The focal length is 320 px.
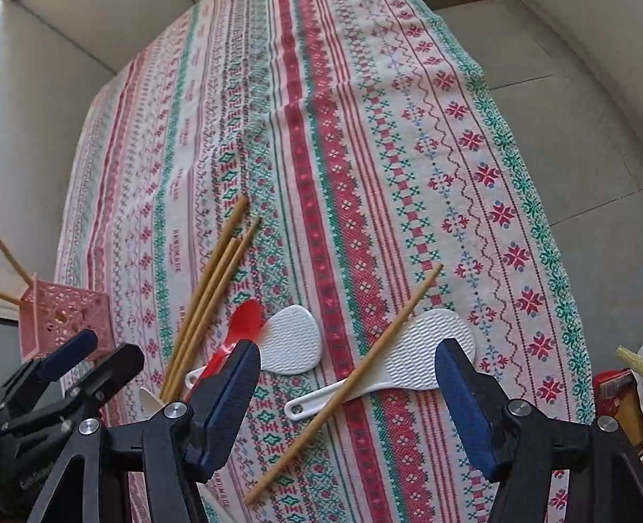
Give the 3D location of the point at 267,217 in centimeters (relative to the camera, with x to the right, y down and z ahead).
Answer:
(-4.2, -3.4, 24.7)

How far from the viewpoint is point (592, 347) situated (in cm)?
37.5

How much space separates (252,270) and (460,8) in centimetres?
84.0

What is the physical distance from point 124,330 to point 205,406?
284 millimetres

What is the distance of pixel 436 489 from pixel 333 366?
11.3cm

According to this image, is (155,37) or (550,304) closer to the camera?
(550,304)

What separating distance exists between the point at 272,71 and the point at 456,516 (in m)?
0.42

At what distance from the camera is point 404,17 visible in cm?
24.4

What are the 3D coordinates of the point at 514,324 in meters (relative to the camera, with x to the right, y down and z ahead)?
(0.116, 0.039, 0.167)

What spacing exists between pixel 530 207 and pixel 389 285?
0.354 ft

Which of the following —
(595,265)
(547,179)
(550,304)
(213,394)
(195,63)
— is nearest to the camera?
(213,394)

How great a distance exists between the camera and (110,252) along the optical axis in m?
0.33

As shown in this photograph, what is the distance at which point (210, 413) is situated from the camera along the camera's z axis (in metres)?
0.08

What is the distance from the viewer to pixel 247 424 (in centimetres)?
22.4

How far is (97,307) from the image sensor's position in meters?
0.30

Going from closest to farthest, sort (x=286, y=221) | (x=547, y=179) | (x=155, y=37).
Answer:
(x=286, y=221) → (x=547, y=179) → (x=155, y=37)

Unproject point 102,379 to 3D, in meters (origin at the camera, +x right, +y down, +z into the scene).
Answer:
(-0.116, 0.061, 0.133)

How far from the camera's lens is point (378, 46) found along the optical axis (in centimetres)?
25.0

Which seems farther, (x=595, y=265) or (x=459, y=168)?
(x=595, y=265)

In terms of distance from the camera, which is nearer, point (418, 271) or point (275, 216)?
point (418, 271)

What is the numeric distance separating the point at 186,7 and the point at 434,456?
1218mm

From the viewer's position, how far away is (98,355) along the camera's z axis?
29.9 cm

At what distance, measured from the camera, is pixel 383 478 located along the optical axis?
18.0 centimetres
